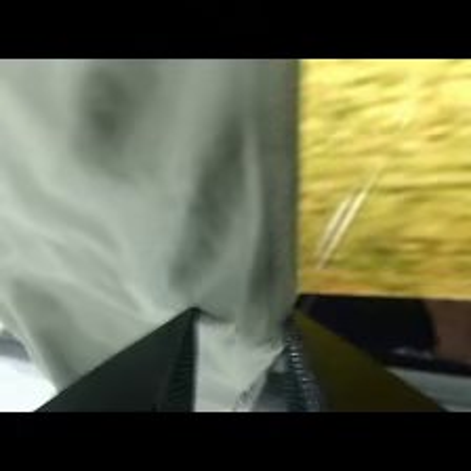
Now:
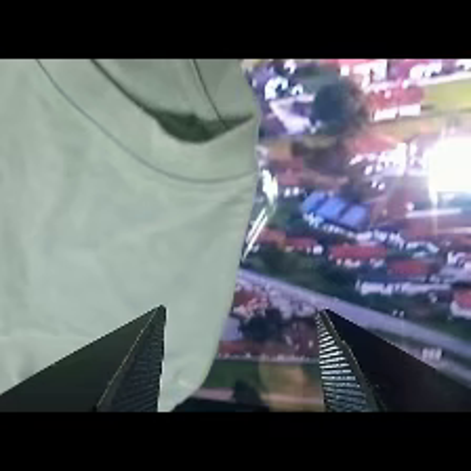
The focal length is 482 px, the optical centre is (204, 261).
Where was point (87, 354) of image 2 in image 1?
on the gripper
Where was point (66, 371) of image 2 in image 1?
on the gripper
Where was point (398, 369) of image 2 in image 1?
on the gripper
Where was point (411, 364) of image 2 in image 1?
on the gripper
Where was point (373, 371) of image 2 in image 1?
on the gripper
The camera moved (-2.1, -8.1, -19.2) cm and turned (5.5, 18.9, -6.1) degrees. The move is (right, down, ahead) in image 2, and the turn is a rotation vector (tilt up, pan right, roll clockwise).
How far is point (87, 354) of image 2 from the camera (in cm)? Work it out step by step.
Match in image 1: it moves with the camera, so can't triangulate
Estimated depth: about 13.4 cm
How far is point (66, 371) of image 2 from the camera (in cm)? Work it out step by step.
Match in image 1: it moves with the camera, so can't triangulate
Estimated depth: about 12.1 cm
